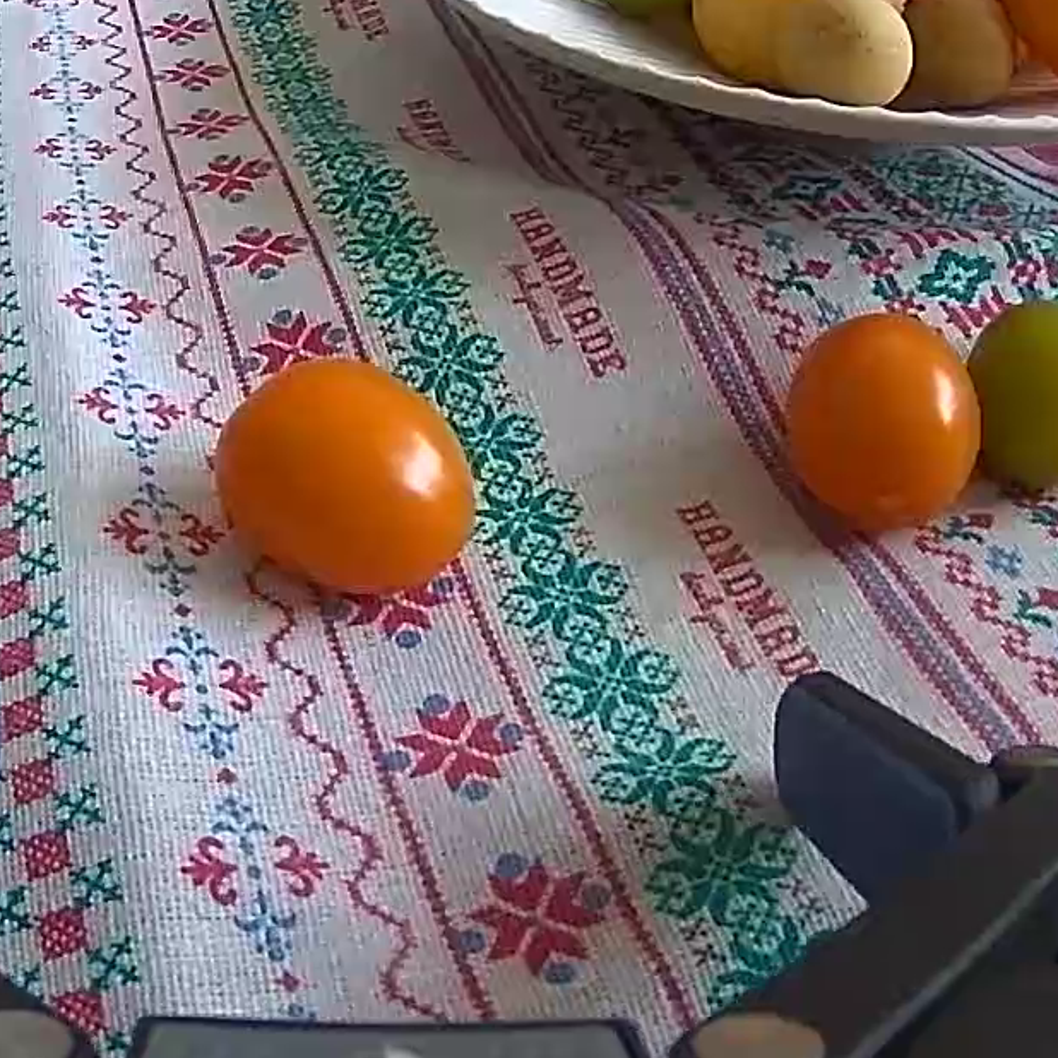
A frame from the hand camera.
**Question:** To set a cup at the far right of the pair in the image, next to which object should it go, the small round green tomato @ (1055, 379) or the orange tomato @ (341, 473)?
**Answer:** the small round green tomato

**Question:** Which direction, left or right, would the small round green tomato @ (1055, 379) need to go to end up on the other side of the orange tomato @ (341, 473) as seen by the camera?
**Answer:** left

